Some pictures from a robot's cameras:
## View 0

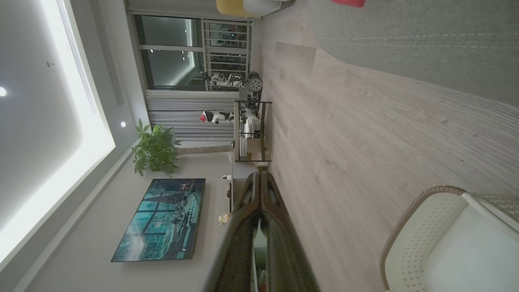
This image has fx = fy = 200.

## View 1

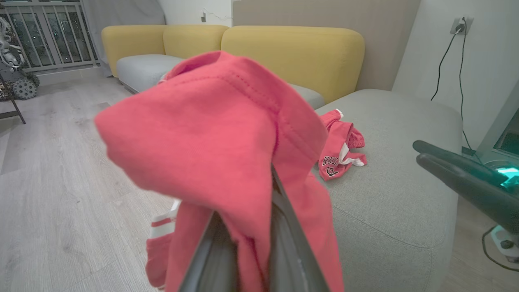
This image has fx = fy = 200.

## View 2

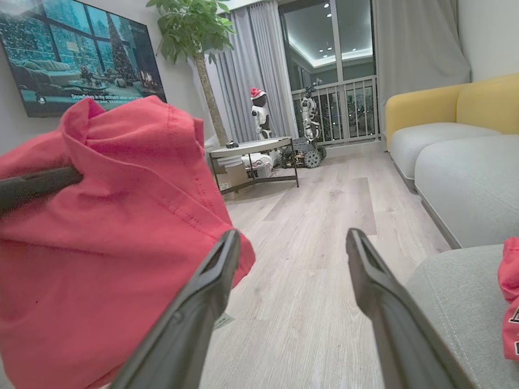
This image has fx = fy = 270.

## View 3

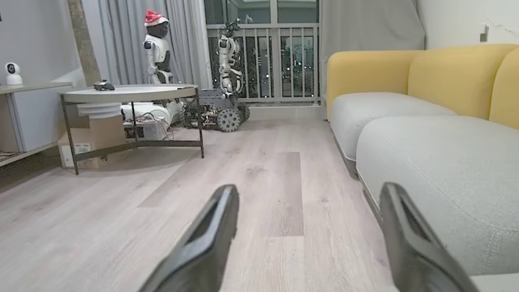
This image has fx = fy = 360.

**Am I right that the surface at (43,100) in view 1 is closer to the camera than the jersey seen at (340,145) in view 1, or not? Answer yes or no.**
no

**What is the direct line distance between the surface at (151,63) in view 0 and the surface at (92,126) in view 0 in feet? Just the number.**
5.0

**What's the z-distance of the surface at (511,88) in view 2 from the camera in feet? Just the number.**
4.7

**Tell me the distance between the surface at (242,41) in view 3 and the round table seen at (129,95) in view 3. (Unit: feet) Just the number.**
5.9

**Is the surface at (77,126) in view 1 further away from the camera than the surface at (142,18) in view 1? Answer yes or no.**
no

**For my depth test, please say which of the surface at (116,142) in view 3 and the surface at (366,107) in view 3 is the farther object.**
surface at (116,142) in view 3

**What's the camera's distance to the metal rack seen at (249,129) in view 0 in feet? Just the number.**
10.4

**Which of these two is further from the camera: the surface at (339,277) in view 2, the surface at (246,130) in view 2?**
surface at (246,130) in view 2

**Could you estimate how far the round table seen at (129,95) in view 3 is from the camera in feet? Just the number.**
7.2

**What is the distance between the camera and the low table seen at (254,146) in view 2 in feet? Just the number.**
7.7

